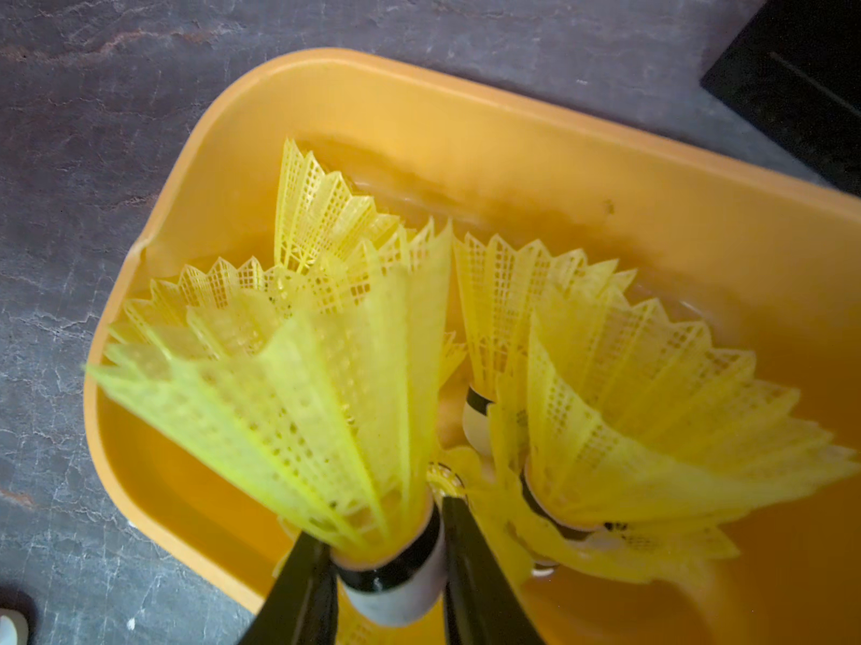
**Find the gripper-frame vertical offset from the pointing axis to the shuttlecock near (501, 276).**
It's 4.5 centimeters up.

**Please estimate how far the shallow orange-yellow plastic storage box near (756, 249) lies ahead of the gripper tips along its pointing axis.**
Still 5.0 centimeters.

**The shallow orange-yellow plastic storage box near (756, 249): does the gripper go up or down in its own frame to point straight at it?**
It's up.

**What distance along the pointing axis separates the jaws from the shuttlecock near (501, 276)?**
Close to 5.1 centimeters.

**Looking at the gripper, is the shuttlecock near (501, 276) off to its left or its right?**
Going by the photo, right.

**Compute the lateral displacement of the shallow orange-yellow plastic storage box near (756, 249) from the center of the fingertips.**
11.6 centimeters right, roughly.

